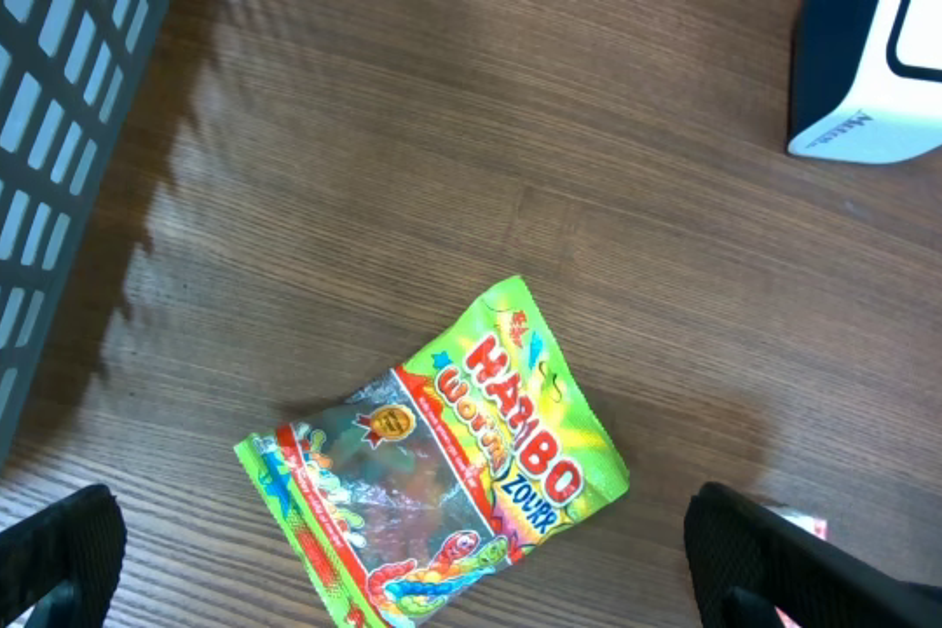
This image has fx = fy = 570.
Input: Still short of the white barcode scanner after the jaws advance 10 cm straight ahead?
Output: Yes.
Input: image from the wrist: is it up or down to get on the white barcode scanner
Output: Looks like up.
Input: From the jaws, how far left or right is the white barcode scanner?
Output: Roughly 25.1 cm right for the white barcode scanner.
